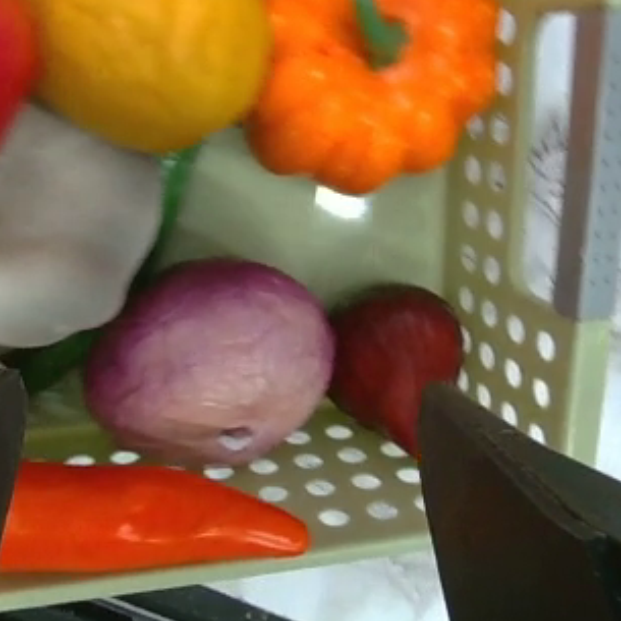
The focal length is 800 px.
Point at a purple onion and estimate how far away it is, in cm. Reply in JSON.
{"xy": [212, 359], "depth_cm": 21.5}
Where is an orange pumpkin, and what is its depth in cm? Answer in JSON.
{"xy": [375, 35], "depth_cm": 19.5}
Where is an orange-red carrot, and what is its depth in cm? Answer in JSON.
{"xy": [123, 516], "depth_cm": 20.0}
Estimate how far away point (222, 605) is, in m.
0.325
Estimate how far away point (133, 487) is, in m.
0.204
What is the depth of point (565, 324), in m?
0.218
